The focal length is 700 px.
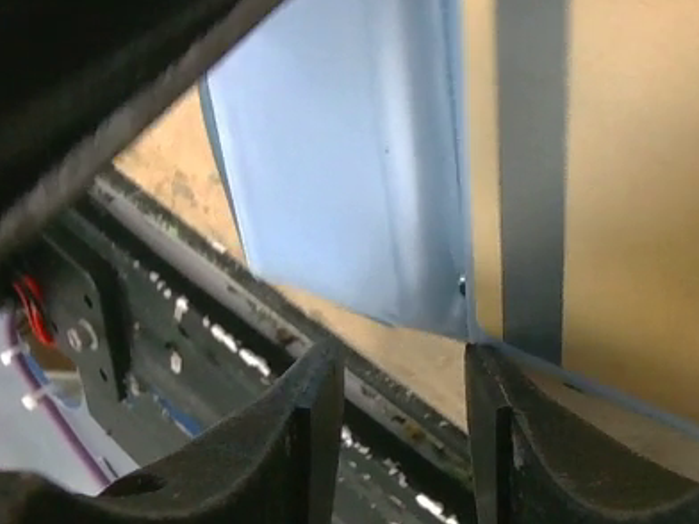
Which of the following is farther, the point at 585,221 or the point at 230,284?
the point at 230,284

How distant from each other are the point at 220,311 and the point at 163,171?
0.047m

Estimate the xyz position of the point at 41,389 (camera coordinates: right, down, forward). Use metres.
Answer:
(-0.167, 0.070, 0.394)

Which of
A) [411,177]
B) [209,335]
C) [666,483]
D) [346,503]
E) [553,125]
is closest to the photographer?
[666,483]

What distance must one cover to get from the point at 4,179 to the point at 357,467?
0.148 metres

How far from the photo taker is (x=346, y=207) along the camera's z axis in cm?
15.0

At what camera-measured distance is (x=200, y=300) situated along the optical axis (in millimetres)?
234

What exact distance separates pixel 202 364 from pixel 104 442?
0.157 m

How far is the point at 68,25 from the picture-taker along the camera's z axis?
0.245ft

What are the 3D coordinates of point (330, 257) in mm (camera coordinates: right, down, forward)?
(-4, -1, 161)

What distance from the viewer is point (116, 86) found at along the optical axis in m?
0.077

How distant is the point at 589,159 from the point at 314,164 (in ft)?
0.213

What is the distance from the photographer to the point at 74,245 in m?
0.275

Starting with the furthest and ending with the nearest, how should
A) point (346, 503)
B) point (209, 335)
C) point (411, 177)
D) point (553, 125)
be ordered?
point (209, 335) > point (346, 503) > point (411, 177) > point (553, 125)

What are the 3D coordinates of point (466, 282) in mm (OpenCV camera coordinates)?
(24, 4, 139)

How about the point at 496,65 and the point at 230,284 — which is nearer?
the point at 496,65

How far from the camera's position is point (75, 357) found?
317 millimetres

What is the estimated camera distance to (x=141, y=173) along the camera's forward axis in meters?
0.231

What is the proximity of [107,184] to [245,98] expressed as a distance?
4.44 inches

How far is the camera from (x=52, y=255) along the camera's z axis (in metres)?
0.284

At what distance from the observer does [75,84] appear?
0.077 m

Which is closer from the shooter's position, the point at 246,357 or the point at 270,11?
the point at 270,11

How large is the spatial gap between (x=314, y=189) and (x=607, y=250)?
0.069 meters
